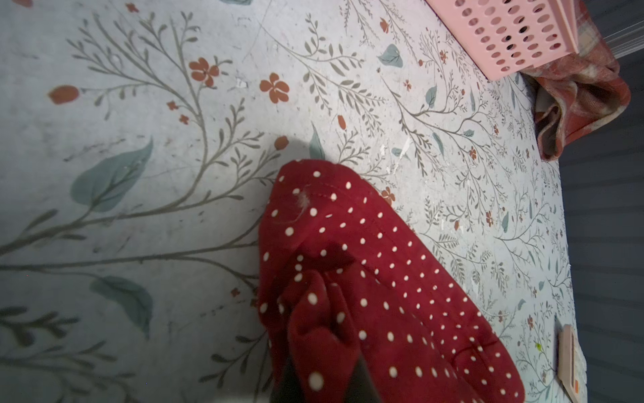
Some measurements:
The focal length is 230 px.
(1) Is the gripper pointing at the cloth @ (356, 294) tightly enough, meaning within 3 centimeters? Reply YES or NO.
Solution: YES.
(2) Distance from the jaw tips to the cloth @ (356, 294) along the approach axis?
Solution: 1.6 centimeters.
